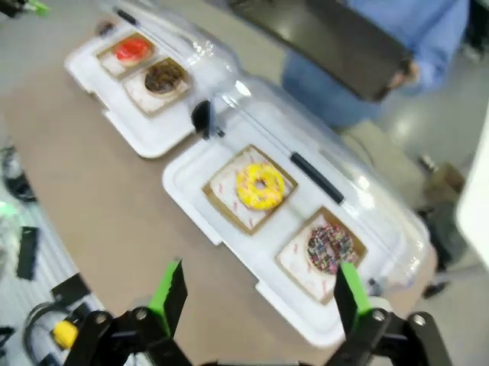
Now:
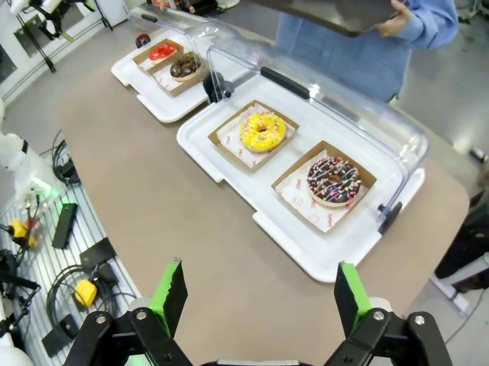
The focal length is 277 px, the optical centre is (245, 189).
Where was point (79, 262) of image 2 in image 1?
[51, 299]
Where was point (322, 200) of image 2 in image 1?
[320, 271]
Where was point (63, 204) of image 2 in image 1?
[22, 227]
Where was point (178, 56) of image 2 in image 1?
[152, 62]
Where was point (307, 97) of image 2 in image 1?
[340, 204]
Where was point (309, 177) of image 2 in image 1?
[309, 247]
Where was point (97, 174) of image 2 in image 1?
[66, 214]
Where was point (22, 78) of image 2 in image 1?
out of view
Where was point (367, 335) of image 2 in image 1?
on the gripper
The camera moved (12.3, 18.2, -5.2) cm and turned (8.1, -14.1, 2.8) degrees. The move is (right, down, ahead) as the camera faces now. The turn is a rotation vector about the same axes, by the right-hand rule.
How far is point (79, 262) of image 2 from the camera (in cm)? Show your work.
Match in image 1: (51, 299)
Lens distortion: too large to triangulate
Estimated depth ≈ 67.0 cm
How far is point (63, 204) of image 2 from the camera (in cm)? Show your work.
Match in image 1: (22, 227)
Lens distortion: too large to triangulate
Estimated depth ≈ 75.7 cm
